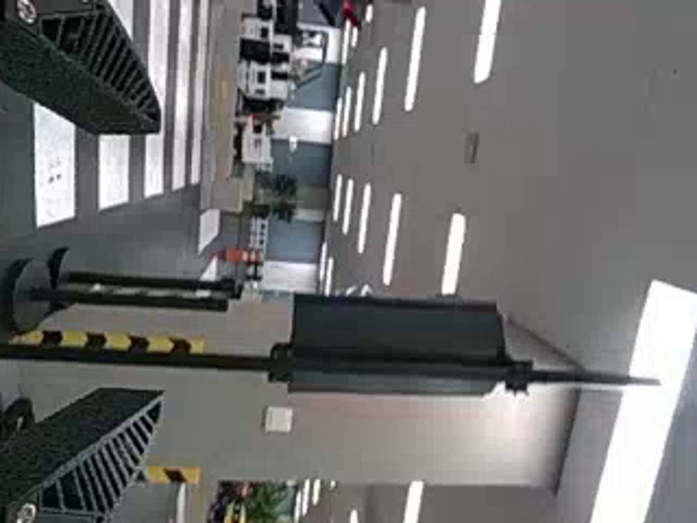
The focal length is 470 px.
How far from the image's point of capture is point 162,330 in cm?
227.0

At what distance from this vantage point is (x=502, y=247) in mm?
3422

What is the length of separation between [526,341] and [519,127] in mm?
1515

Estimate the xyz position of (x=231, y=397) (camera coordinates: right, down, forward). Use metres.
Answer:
(-0.548, 0.641, 2.213)

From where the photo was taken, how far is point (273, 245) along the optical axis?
46.393ft

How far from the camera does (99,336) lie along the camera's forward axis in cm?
211.2

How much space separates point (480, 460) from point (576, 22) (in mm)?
2514

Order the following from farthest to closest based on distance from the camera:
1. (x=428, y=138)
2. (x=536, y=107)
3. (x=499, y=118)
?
(x=428, y=138)
(x=499, y=118)
(x=536, y=107)

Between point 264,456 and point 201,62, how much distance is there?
4.77 m

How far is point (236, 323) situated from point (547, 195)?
2000 mm

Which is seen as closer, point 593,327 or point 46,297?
point 46,297

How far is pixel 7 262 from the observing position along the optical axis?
1.91m

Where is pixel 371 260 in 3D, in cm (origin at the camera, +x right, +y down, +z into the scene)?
(37.2, -1.9, 779.3)

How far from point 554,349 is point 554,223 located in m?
0.74

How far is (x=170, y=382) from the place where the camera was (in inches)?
85.29

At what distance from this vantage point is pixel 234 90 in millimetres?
7227

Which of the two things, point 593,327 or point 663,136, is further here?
point 593,327

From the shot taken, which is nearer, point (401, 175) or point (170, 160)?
point (170, 160)

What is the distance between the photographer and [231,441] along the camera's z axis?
224.4cm

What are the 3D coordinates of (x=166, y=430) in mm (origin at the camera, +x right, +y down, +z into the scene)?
(-852, 792, 2194)

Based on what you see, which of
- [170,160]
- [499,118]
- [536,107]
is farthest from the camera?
[170,160]

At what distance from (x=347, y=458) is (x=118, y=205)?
219.6cm

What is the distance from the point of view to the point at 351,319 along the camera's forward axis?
5.084 ft
